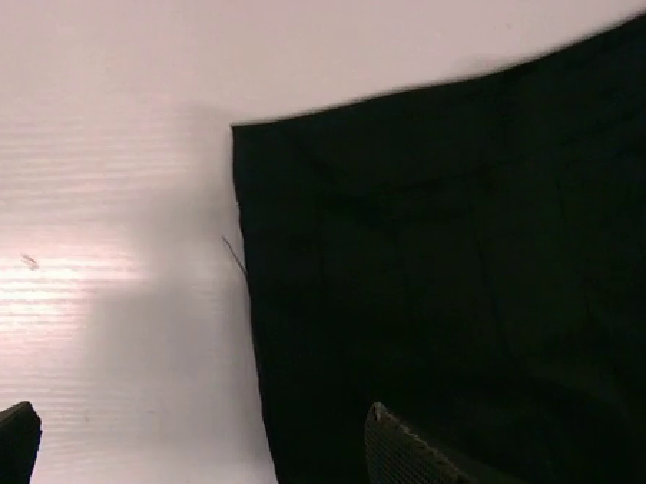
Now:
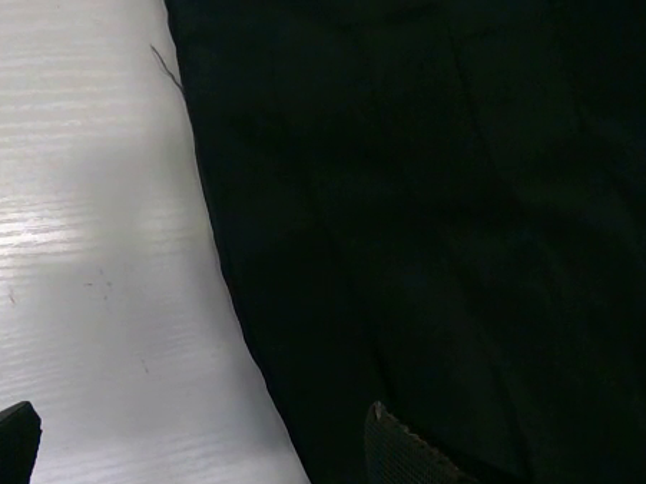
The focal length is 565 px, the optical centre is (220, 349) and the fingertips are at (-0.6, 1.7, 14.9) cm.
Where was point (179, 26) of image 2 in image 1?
[248, 224]
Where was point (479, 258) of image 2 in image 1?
[488, 425]
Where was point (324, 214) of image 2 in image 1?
[354, 375]
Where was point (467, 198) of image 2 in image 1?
[481, 372]
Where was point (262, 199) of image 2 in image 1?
[302, 358]
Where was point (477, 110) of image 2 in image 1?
[496, 298]
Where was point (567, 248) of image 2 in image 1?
[571, 422]
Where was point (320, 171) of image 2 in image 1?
[354, 338]
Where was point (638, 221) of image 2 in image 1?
[637, 403]
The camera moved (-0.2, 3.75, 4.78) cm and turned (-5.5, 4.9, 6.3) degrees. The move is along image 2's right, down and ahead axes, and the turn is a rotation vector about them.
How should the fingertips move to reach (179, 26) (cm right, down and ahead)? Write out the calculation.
Same point in image 1: (248, 224)
Lens distortion: small
Corrected for the turn = (248, 224) rotated by (5.5, -4.9, -6.3) degrees = (183, 166)
Disparity in y = 166 - 26 = 140 px
Pixels from centre = 166 - 349 = -183 px
Depth = (focal length * move down - pixels from centre * move ahead) / disparity = (565 * 3.75 - (-183) * 4.78) / 140 = (2118.75 - (-874.74)) / 140 = 2993.49 / 140 = 21.4 cm
Right of the camera ~ -1.6 cm
Down from the camera ~ -12.4 cm
From the fingertips = (right, down, depth) - fingertips = (-1.6, -12.4, 21.4) - (-0.6, 1.7, 14.9) = (-1.0, -14.1, 6.5) cm
Would closing now pinch that exact spot? no
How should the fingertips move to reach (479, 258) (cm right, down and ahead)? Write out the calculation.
Same point in image 1: (488, 425)
Lens distortion: small
Corrected for the turn = (488, 425) rotated by (5.5, -4.9, -6.3) degrees = (433, 343)
Disparity in y = 343 - 258 = 85 px
Pixels from centre = 343 - 349 = -6 px
Depth = (focal length * move down - pixels from centre * move ahead) / disparity = (565 * 3.75 - (-6) * 4.78) / 85 = (2118.75 - (-28.68)) / 85 = 2147.43 / 85 = 25.3 cm
Right of the camera = (x - centre x) * depth / focal length = (479 - 220) * 25.3 / 565 = 11.6 cm
Down from the camera = (y - centre y) * depth / focal length = (258 - 349) * 25.3 / 565 = -4.1 cm
From the fingertips = (right, down, depth) - fingertips = (11.6, -4.1, 25.3) - (-0.6, 1.7, 14.9) = (12.2, -5.8, 10.4) cm
Would closing now pinch that exact spot? no
